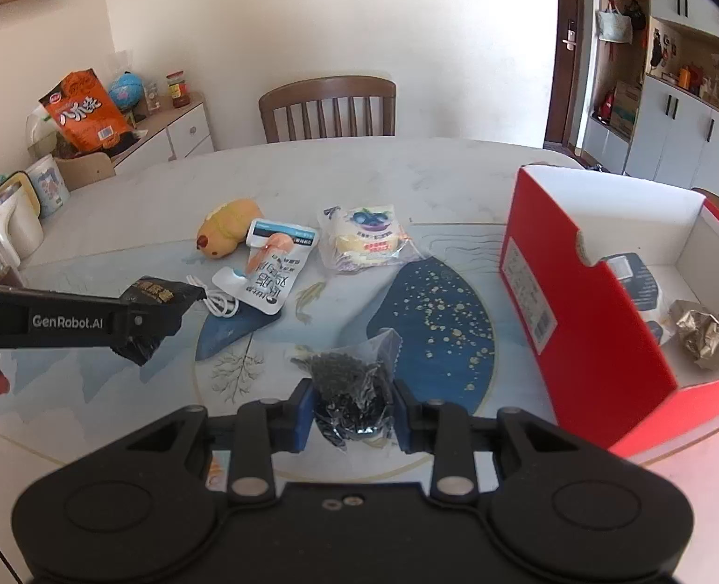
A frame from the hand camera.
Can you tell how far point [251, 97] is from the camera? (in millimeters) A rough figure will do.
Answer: Approximately 1074 mm.
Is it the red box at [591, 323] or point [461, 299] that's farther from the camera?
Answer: Point [461, 299].
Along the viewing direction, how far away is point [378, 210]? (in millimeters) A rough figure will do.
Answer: Approximately 327 mm.
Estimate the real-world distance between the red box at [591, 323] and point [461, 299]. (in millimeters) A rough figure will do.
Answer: Approximately 134 mm.
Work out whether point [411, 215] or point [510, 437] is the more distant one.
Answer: Point [411, 215].
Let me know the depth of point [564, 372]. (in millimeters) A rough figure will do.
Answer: Approximately 201 mm.
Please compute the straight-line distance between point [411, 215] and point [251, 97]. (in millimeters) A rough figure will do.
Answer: Approximately 1020 mm.
